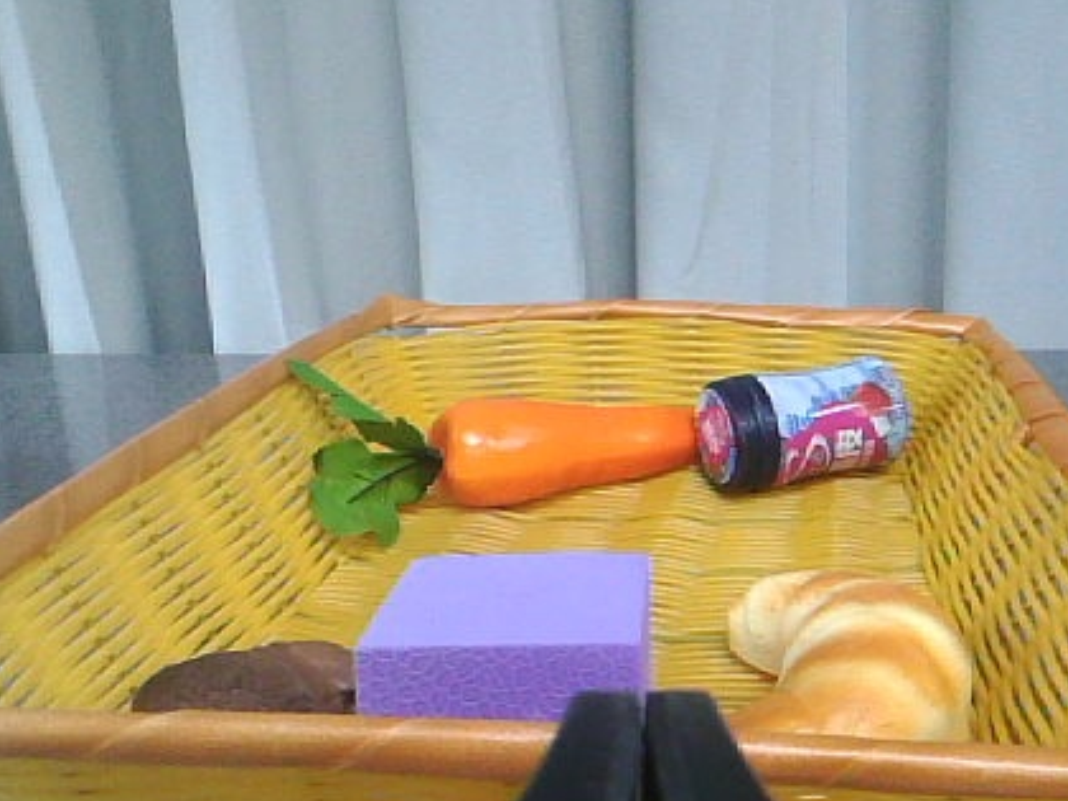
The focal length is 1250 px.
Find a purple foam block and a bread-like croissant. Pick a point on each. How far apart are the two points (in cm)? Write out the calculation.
Purple foam block: pixel (486, 636), depth: about 25.9 cm
Bread-like croissant: pixel (865, 654), depth: about 30.5 cm
Difference across the image: about 8.7 cm
Depth difference = 30.5 - 25.9 = 4.6 cm
Straight-line distance = sqrt(difference across the image^2 + depth difference^2) = sqrt(8.7^2 + 4.6^2) = 9.8 cm
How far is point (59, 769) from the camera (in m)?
0.226
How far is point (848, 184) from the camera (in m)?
0.714
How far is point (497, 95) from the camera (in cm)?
68.5
